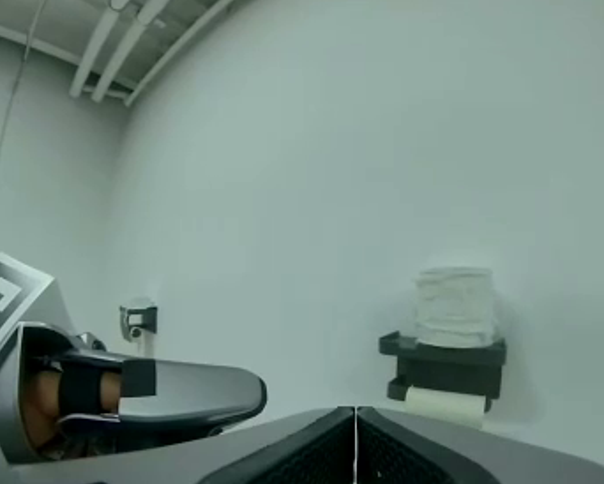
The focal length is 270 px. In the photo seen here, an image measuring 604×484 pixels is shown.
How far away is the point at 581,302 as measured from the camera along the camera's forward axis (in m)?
0.233

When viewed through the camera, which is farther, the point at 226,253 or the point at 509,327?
the point at 226,253

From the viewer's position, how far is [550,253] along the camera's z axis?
27.6 centimetres

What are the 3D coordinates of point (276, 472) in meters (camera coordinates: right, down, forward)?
(-0.010, 0.061, 0.058)

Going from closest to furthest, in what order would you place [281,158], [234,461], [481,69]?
1. [234,461]
2. [481,69]
3. [281,158]

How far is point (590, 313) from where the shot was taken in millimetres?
221

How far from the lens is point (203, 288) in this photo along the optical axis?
2.573 feet

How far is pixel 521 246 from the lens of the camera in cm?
30.5

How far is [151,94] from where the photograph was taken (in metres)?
1.664

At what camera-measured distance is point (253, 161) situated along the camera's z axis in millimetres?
737

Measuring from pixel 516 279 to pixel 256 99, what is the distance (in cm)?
83.0

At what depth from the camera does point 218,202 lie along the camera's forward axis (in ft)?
2.657

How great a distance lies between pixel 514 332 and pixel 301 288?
0.402 m

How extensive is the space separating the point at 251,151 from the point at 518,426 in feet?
2.796

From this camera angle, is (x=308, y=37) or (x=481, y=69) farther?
(x=308, y=37)

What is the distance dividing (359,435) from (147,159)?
159.9 centimetres

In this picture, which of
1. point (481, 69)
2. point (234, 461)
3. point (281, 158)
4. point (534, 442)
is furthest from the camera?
point (281, 158)

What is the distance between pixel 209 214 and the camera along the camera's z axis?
0.830 m

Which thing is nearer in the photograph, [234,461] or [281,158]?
[234,461]

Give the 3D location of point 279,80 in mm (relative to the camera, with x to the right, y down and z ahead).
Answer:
(-79, -473, 750)

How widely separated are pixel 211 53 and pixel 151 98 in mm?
731

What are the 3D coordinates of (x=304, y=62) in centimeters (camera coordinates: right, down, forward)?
(-1.1, -50.3, 69.9)

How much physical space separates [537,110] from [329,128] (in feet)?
1.367
